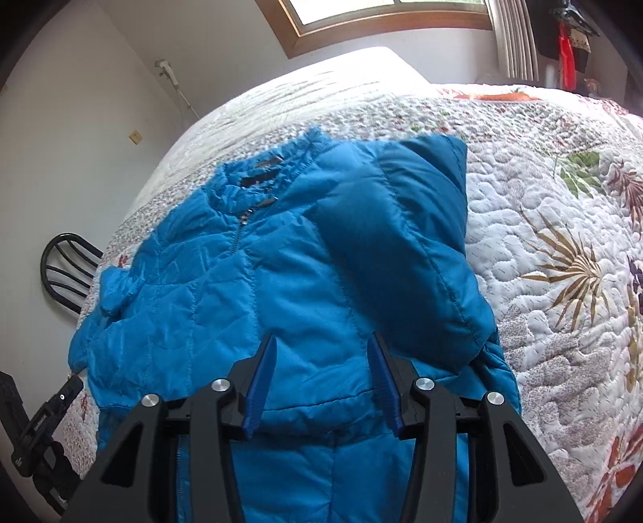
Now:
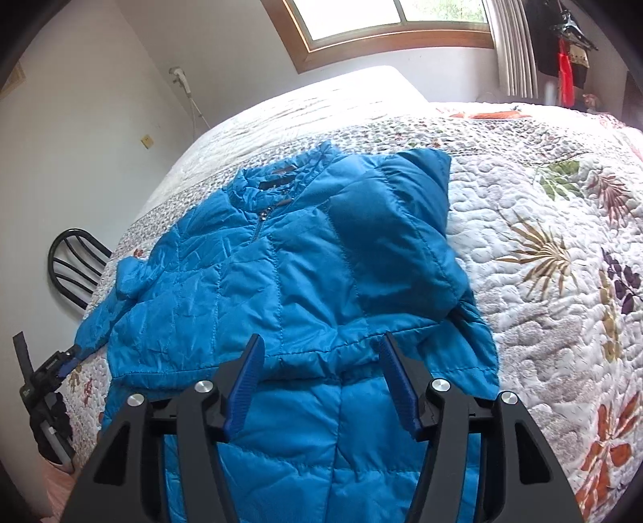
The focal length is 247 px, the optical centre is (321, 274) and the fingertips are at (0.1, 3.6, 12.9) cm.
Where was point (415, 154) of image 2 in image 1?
[423, 143]
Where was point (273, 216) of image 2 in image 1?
[254, 220]
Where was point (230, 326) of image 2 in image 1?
[205, 365]
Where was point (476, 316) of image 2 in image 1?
[501, 361]
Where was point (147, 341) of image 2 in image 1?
[126, 371]
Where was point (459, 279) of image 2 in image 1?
[482, 321]
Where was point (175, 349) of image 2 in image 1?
[152, 385]
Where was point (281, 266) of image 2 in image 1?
[261, 288]
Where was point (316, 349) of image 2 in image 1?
[299, 403]
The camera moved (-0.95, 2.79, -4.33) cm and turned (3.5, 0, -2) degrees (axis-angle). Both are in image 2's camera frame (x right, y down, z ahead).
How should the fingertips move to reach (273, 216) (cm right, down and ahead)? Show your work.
In image 1: (254, 220)
Lens distortion: small
Corrected for the turn = (254, 220) rotated by (-3.5, 0, 2) degrees = (256, 233)
Shift in x = 256 - 273 = -17 px
Pixels from centre = 256 - 321 = -65 px
Depth = (focal length × move right - pixels from centre × move ahead) / shift = (247 × (-0.95) - (-65) × (-4.33)) / (-17) = (-234.65 - 281.45) / (-17) = -516.1 / (-17) = 30.4 cm
Right of the camera ≈ -6.2 cm
Down from the camera ≈ -7.3 cm
From the fingertips = (right, down, depth) - fingertips = (-6.2, -7.3, 30.4) - (0.1, 3.6, 12.9) = (-6.3, -10.9, 17.5) cm
Would closing now pinch that exact spot? no
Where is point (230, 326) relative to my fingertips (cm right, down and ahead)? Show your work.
In image 1: (205, 365)
Lens distortion: too large to triangulate
Depth ≈ 19.2 cm
Right of the camera ≈ -7.5 cm
Down from the camera ≈ 4.4 cm
From the fingertips = (right, down, depth) - fingertips = (-7.5, 4.4, 19.2) - (0.1, 3.6, 12.9) = (-7.6, 0.8, 6.3) cm
Would closing now pinch that exact spot? no
